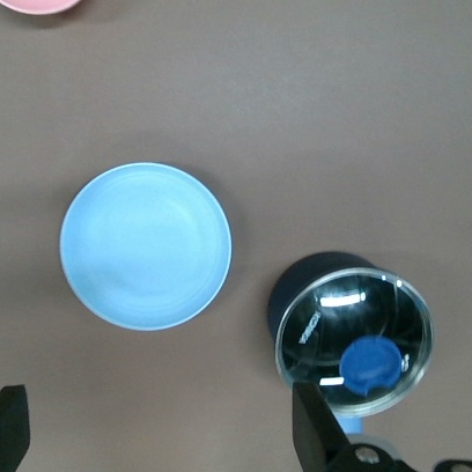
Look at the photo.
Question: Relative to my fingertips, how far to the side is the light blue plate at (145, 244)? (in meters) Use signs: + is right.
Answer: -0.041

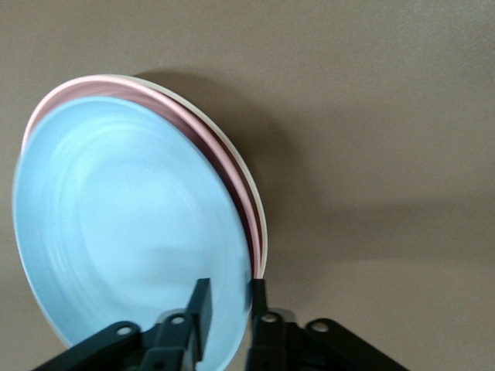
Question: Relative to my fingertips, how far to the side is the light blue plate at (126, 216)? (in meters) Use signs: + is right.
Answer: -0.073

